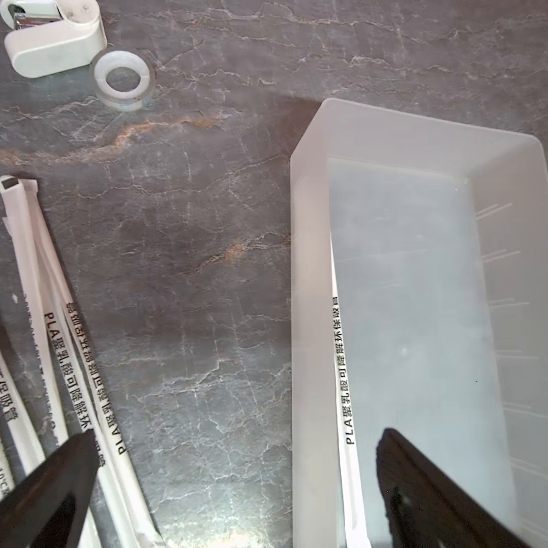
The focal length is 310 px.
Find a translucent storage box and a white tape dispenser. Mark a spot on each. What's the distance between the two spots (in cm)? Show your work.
Translucent storage box: pixel (427, 195), depth ≈ 26.2 cm
White tape dispenser: pixel (56, 39), depth ≈ 20.6 cm
Difference in the image plane ≈ 29.6 cm
Depth difference = 26.2 − 20.6 = 5.6 cm
Straight-line distance = √(difference in the image plane² + depth difference²) = √(29.6² + 5.6²) = 30.1 cm
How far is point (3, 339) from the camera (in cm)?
18.6
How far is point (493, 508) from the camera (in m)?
0.216
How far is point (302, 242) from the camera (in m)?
0.209
